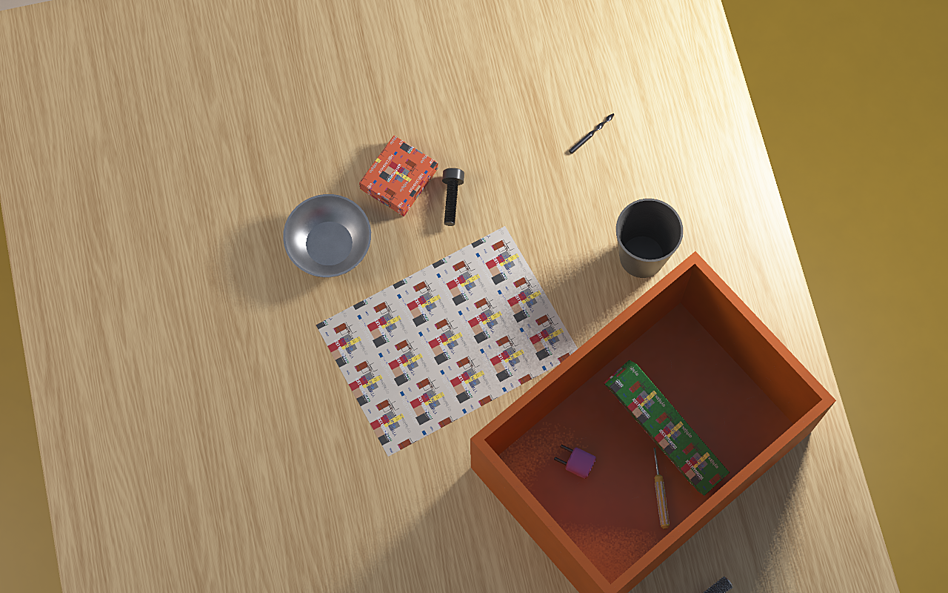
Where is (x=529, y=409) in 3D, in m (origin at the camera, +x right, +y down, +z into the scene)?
(0.070, 0.144, 2.246)

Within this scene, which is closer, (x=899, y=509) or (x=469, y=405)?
(x=469, y=405)

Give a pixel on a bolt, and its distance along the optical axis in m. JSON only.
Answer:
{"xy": [452, 184], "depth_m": 2.451}

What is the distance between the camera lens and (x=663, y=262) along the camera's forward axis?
2354 mm

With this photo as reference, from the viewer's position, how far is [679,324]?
241.0 centimetres

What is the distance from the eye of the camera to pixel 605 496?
2337 millimetres

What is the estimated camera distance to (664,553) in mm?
2192

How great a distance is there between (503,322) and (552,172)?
0.23 m

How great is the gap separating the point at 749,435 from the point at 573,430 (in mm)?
236

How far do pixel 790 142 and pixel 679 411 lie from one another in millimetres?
1263

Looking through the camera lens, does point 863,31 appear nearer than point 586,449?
No

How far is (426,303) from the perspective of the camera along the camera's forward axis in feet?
7.95

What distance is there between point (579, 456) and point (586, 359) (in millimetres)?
150

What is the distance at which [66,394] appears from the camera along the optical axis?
2383mm

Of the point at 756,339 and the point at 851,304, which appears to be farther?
the point at 851,304

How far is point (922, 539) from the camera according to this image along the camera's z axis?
325.5cm

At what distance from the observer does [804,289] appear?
2.43 m

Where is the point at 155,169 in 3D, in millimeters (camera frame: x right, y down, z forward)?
(-449, -179, 2482)
